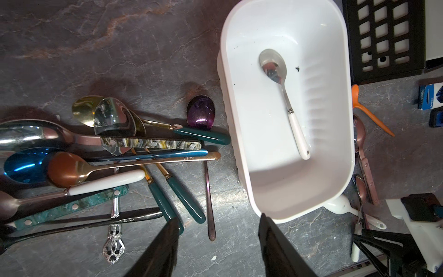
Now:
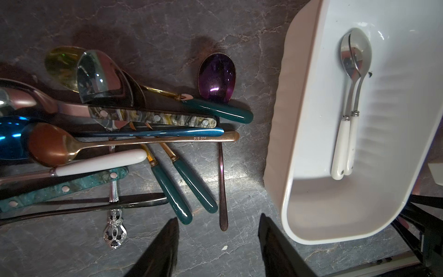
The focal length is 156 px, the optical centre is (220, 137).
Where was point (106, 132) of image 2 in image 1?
[112, 156]
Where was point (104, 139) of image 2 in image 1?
[110, 162]
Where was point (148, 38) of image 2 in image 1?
[148, 84]
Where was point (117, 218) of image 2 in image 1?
[116, 233]
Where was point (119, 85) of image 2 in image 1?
[125, 119]
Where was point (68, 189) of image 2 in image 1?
[77, 206]
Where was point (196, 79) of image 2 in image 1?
[185, 113]
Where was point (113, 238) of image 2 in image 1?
[112, 253]
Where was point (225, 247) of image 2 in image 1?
[215, 257]
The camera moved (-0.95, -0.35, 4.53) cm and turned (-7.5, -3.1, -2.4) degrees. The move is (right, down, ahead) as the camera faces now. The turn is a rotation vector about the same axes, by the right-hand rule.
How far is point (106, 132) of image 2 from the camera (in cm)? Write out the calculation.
Match in image 1: (112, 156)
Lens distortion: small
Corrected for the turn = (112, 156) rotated by (7.5, 3.1, 2.4) degrees = (124, 131)
Parallax in x = 124 - 106 = 18 px
Pixels from centre = 124 - 220 = -96 px
Depth = (focal length * move right - pixels from centre * move ahead) / parallax = (156 * (-0.95) - (-96) * 4.53) / 18 = (-148.2 - (-434.88)) / 18 = 286.68 / 18 = 15.9 cm
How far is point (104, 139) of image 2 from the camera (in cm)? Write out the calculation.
Match in image 1: (110, 162)
Lens distortion: small
Corrected for the turn = (110, 162) rotated by (7.5, 3.1, 2.4) degrees = (123, 137)
Parallax in x = 123 - 104 = 19 px
Pixels from centre = 123 - 220 = -97 px
Depth = (focal length * move right - pixels from centre * move ahead) / parallax = (156 * (-0.95) - (-97) * 4.53) / 19 = (-148.2 - (-439.41)) / 19 = 291.21 / 19 = 15.3 cm
